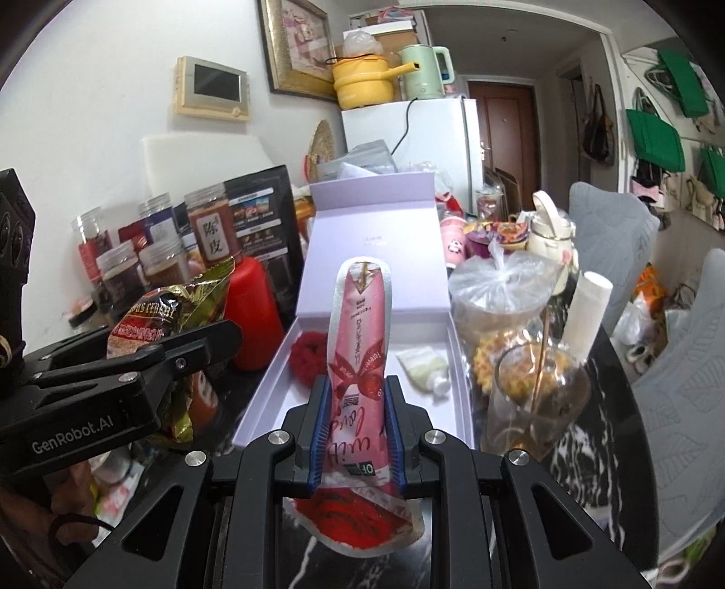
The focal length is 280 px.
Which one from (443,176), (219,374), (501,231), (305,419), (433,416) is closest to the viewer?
(305,419)

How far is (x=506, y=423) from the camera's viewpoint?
0.596 feet

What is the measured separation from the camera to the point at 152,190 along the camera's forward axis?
37.3cm

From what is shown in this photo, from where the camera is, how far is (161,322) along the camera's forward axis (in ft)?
0.353

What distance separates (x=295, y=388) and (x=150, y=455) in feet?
0.785

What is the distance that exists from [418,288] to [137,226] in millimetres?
477

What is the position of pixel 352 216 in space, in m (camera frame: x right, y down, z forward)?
(-0.007, -0.167, 0.481)

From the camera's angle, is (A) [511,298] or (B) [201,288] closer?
(B) [201,288]

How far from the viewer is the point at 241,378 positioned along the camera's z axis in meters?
0.390

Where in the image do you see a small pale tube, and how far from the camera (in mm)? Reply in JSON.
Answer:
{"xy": [423, 367], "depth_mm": 332}

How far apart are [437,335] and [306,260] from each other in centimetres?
24.0

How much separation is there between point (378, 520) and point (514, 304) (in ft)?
0.971

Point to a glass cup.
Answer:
(535, 399)

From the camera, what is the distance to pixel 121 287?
257mm

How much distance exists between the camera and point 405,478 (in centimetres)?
6.4

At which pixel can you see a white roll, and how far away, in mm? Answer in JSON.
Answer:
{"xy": [587, 312], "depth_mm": 260}

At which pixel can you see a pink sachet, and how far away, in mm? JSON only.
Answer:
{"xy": [360, 335], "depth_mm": 127}

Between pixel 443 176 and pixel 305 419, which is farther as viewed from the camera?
pixel 443 176

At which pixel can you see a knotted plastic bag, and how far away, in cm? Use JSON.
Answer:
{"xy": [498, 290], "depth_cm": 31.8}

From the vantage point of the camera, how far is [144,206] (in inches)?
11.82

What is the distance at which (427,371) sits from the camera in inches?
12.59

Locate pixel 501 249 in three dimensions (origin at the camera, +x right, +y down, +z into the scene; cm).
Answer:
(22.7, -9.4, 38.9)
